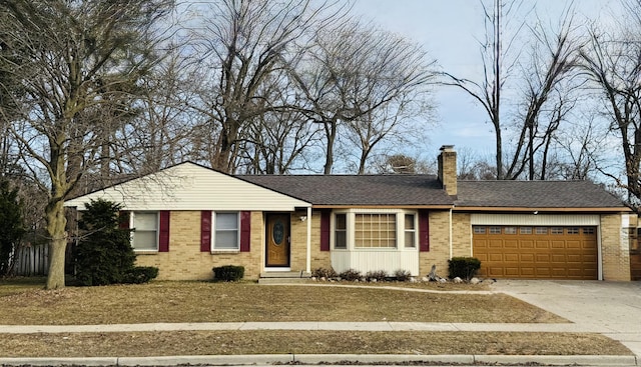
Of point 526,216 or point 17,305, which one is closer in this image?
point 17,305

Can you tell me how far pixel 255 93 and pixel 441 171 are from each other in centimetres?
1510

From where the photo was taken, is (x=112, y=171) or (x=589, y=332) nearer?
(x=589, y=332)

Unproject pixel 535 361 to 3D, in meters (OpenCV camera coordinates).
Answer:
(3.27, 2.72, 7.86)

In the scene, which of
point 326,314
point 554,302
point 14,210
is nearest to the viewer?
point 326,314

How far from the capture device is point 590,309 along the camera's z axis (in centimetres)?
1288

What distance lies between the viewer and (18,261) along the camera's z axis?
2112cm

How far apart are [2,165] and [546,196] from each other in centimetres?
2095

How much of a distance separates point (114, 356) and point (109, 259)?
996 cm

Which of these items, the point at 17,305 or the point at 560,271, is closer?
the point at 17,305

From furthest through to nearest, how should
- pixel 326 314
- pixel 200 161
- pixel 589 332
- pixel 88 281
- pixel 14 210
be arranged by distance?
pixel 200 161, pixel 14 210, pixel 88 281, pixel 326 314, pixel 589 332

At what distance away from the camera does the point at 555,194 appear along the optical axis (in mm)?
21312

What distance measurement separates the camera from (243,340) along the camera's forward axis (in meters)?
8.97

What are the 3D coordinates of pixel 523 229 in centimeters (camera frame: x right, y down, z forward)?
(803, 182, 2042)

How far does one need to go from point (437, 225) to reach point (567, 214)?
5.21 meters

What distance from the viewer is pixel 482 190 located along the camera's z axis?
21984mm

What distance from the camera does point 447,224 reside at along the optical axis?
1983 centimetres

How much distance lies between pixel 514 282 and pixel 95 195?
15.7 metres

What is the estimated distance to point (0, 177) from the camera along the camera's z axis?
68.7ft

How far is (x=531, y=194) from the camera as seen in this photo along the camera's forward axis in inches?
845

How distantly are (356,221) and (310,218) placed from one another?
5.72 feet

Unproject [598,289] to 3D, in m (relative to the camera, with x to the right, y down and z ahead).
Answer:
(9.18, 3.51, 17.03)

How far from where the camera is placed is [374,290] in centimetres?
1591
